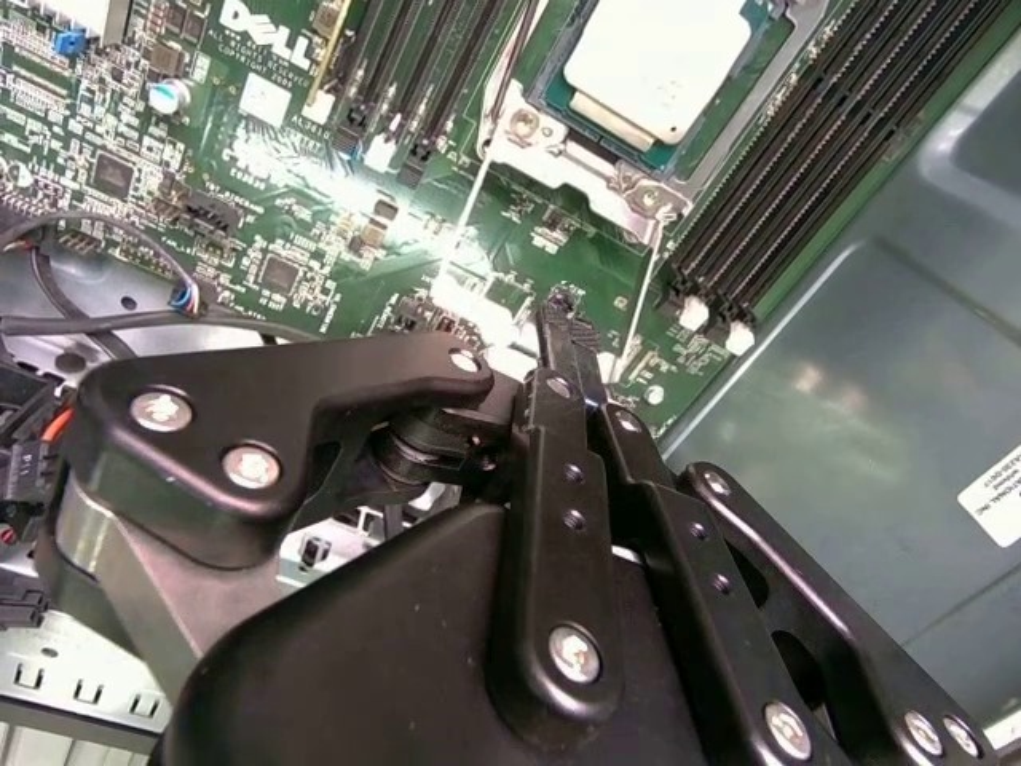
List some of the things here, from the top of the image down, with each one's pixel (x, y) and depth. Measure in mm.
black RAM slot: [855, 29], 181 mm
black RAM slot: [441, 31], 178 mm
black RAM slot: [867, 90], 189 mm
black RAM slot: [825, 90], 189 mm
black RAM slot: [433, 130], 193 mm
black RAM slot: [860, 163], 201 mm
green motherboard: [315, 165], 200 mm
black cable: [168, 259], 200 mm
black cable: [42, 268], 213 mm
black cable: [244, 323], 222 mm

